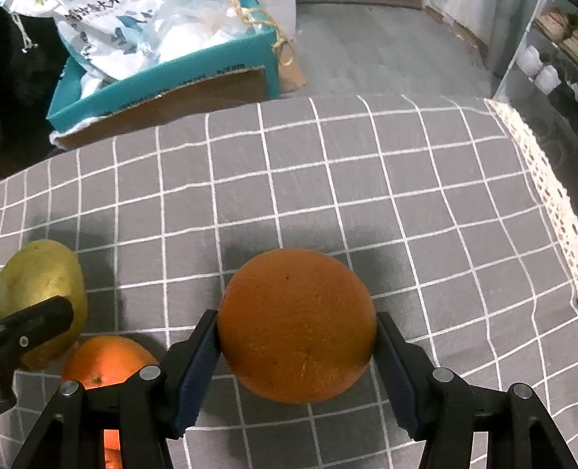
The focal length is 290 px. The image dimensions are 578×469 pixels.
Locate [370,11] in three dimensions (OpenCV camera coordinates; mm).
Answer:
(393, -1116, 1096)

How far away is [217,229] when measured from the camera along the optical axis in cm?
19.2

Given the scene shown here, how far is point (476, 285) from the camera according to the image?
0.160 m

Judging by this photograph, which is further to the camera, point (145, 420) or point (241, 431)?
point (241, 431)

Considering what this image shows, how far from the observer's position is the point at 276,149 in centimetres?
20.2

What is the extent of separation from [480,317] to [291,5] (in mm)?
1060

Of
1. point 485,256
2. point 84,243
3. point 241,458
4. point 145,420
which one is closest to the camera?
point 145,420

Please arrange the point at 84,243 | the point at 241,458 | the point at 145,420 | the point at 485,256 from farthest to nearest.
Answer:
the point at 84,243 → the point at 485,256 → the point at 241,458 → the point at 145,420

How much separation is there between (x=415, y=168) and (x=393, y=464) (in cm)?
20.0

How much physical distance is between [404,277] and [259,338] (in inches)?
4.61

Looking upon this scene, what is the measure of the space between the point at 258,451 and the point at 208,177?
183mm

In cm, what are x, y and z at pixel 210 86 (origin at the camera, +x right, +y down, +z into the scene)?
(-11.0, -20.7, 36.1)

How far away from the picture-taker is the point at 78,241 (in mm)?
191

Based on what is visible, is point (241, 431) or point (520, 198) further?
point (520, 198)

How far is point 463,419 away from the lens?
51 millimetres

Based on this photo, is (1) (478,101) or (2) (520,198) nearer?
(2) (520,198)

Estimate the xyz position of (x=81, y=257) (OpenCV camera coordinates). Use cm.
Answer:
(-16.2, 1.7, 18.6)

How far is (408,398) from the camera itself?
0.066 metres

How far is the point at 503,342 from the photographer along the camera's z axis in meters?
0.142

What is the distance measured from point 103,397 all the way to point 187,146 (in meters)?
0.180

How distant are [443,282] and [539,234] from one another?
0.094m

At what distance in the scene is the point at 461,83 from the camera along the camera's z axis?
830mm

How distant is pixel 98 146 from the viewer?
0.200 meters
